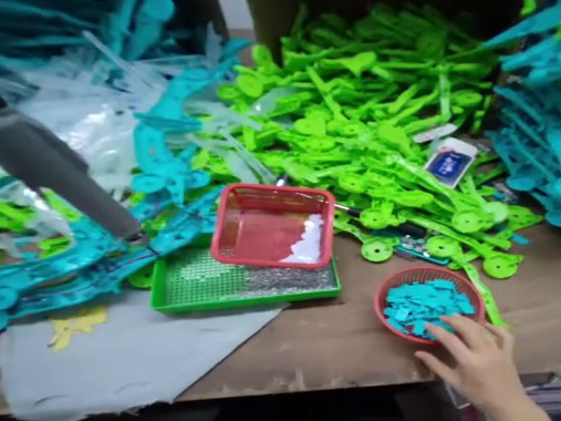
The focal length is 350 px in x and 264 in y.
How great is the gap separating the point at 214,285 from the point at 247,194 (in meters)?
0.18

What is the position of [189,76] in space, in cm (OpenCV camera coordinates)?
(-13.9, -27.7, 72.3)

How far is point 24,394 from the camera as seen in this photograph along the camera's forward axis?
16.43 inches

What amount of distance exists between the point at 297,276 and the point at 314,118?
401mm

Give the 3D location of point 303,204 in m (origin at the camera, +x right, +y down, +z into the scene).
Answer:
(0.038, -0.008, 0.548)

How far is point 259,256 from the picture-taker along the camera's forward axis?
0.49m

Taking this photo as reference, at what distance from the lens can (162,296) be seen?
482mm

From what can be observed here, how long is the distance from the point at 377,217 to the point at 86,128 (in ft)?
1.61

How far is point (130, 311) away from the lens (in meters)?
0.50

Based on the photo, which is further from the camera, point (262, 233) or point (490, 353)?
point (262, 233)

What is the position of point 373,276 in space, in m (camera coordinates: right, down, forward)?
(0.133, 0.123, 0.477)

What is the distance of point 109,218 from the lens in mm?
387

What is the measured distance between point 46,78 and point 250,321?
0.62 m

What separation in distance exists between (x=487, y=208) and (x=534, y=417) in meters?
0.38

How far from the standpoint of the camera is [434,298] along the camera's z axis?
41.1 centimetres

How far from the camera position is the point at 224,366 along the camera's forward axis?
1.320ft

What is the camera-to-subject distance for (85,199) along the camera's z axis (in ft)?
1.19

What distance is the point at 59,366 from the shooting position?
441mm

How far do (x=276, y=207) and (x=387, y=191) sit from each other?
17.3cm
